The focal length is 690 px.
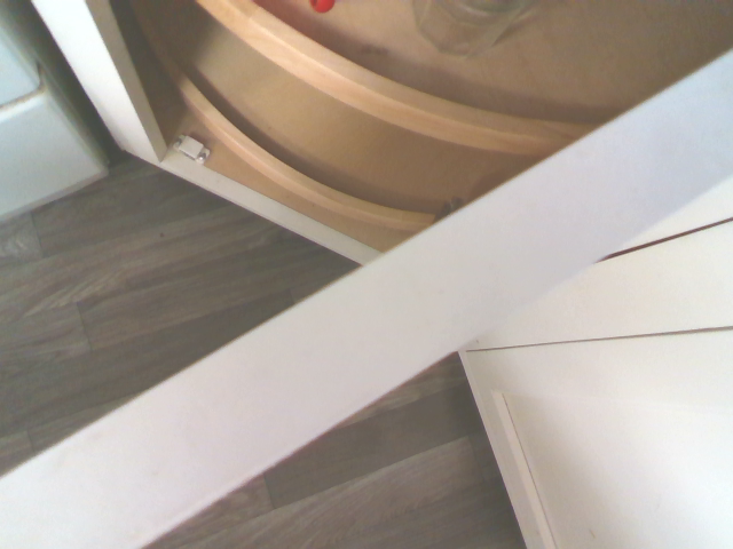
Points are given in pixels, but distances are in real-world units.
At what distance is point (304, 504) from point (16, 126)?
56.5 cm

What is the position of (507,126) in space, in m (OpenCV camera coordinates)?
(0.091, -0.092, 0.454)

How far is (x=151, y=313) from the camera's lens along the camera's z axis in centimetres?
90.9

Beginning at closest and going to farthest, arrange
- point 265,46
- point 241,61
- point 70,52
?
point 265,46 < point 70,52 < point 241,61

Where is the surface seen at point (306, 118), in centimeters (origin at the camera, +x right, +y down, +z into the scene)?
(-6.9, -16.8, 77.7)

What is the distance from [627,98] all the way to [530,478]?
48.3 cm

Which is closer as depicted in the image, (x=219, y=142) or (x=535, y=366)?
(x=535, y=366)

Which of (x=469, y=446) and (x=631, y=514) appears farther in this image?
(x=469, y=446)

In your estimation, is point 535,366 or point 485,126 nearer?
point 485,126

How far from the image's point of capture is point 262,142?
79.2cm

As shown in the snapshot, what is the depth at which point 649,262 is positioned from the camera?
0.445 meters

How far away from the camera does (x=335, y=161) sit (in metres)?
0.786

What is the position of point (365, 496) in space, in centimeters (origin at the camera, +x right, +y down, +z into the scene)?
(-0.3, 30.2, 91.8)

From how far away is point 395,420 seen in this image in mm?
934

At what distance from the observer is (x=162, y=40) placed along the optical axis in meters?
0.770

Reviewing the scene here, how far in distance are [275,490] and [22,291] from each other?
1.346ft

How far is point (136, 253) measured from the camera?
0.915 m

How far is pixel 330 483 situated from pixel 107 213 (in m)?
0.459

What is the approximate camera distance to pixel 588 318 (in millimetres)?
544

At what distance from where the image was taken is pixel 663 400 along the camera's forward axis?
1.603ft

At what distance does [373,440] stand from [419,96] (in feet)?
1.950

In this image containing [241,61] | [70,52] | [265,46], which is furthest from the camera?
[241,61]

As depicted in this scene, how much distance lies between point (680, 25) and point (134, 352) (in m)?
0.717
